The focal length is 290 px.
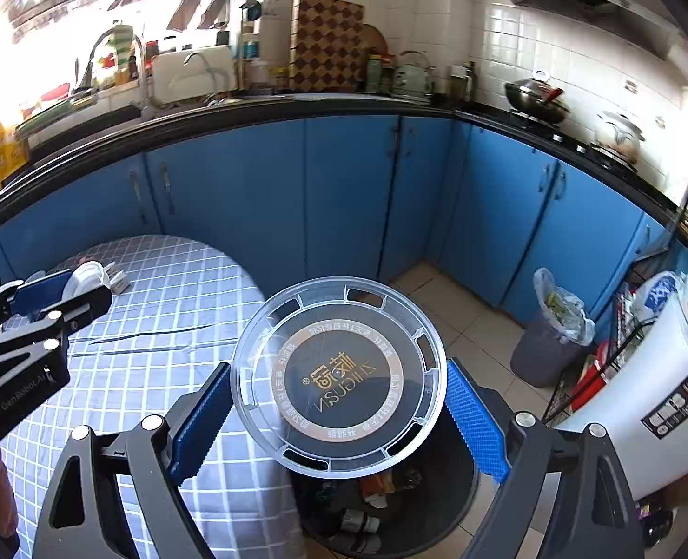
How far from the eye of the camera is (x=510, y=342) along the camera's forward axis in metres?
1.076

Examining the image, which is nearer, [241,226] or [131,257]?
[131,257]

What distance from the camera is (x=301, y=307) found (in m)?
0.134

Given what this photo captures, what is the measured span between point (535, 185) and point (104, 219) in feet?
4.175

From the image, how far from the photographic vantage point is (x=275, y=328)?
5.03 inches

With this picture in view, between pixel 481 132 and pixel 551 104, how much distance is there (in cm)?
36.1

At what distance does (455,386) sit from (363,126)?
795 millimetres

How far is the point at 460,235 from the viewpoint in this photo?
121.2cm

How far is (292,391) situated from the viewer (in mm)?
112

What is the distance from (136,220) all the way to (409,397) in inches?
23.56

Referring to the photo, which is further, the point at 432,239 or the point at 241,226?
the point at 432,239

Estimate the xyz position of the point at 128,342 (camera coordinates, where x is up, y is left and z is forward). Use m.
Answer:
(-0.073, 0.254, 0.260)

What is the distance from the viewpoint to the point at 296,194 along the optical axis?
719 millimetres

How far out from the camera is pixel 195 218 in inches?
22.13

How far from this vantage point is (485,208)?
105.7cm

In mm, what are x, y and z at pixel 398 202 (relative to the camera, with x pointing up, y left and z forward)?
(289, -205, 1032)

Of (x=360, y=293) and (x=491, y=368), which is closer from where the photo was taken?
(x=360, y=293)
